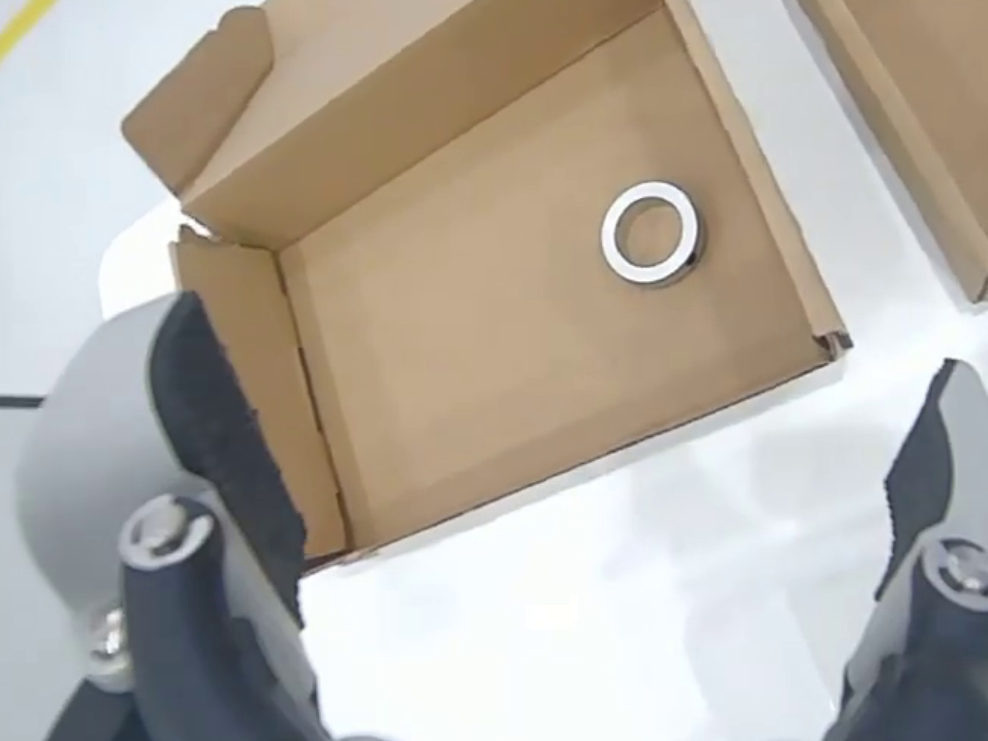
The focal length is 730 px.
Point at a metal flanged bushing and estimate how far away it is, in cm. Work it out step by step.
Pixel: (645, 192)
Opposite edges: (652, 182), (652, 286)
Apparent size = 286 − 182 = 104 px
Physical size ≈ 5.1 cm
Distance = focal length × physical size / apparent size = 730 × 5.1 / 104 = 35.8 cm
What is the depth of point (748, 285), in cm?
34.1
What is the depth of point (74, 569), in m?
0.08
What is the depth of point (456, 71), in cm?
39.1
